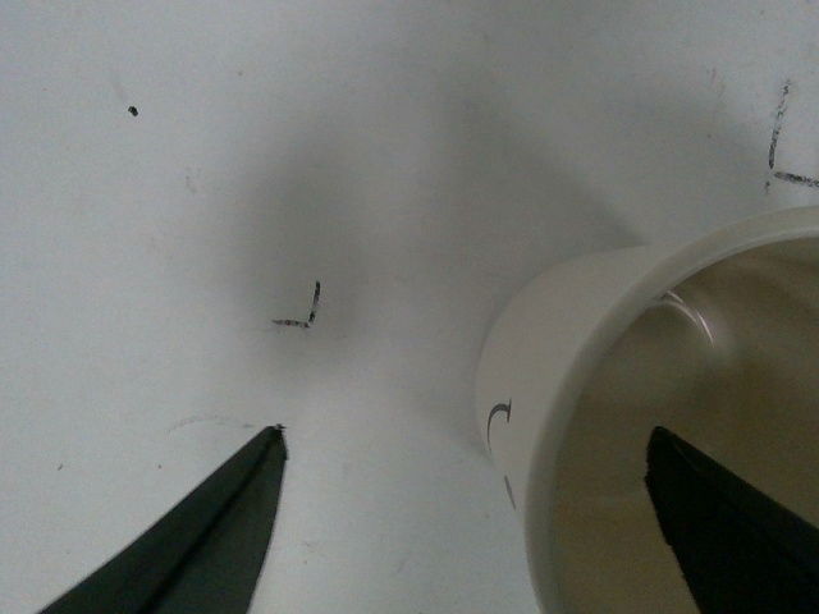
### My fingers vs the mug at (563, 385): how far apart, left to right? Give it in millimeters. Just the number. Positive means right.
+16

